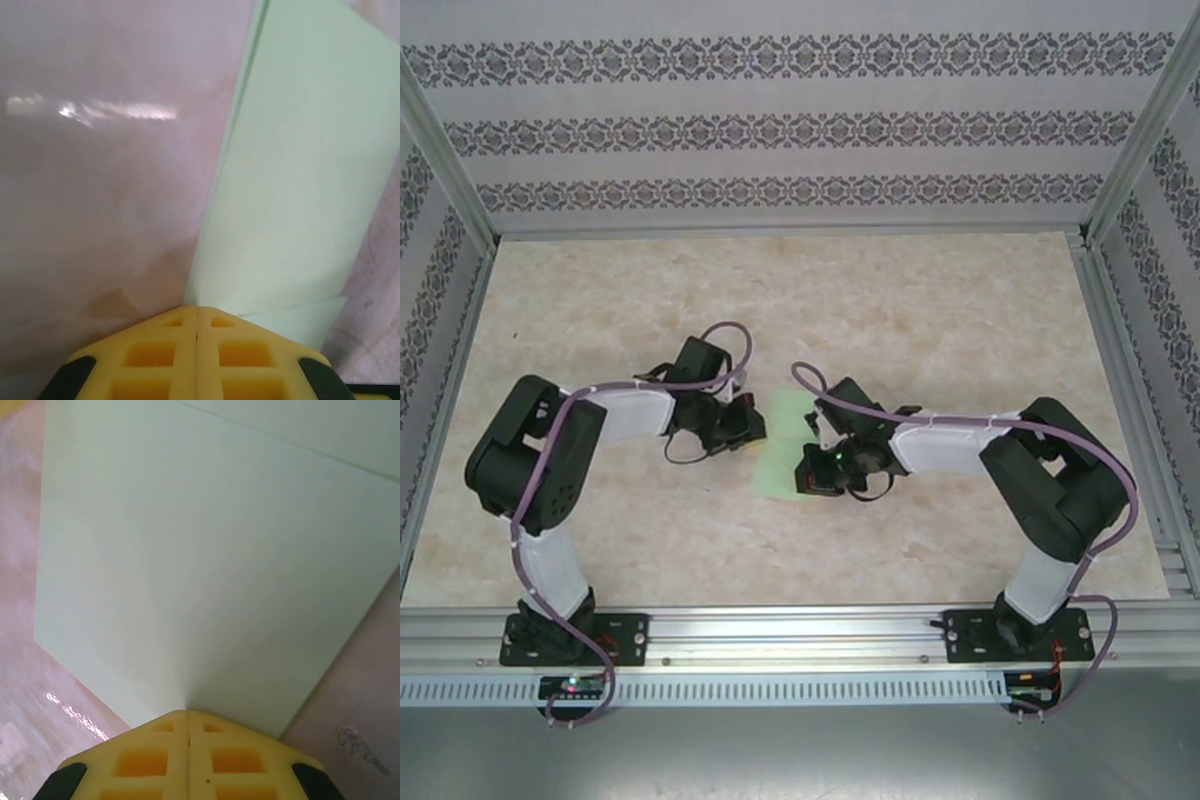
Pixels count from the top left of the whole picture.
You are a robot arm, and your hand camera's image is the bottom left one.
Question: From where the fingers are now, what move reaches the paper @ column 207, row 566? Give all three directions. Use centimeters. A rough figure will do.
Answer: right by 0, up by 5, forward by 0

